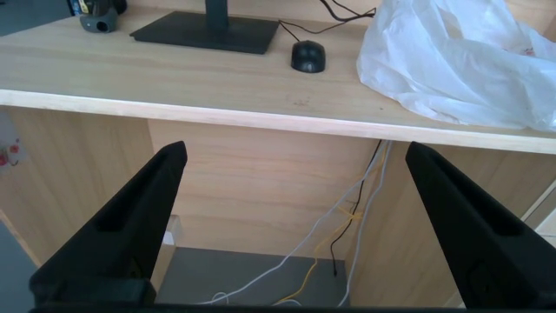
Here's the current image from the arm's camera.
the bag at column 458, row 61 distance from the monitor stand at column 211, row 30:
0.380 metres.
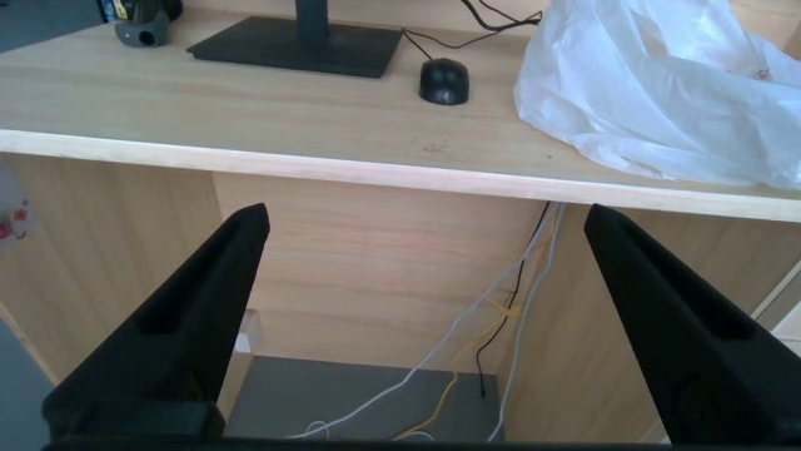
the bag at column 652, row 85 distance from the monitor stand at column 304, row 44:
0.374 metres.
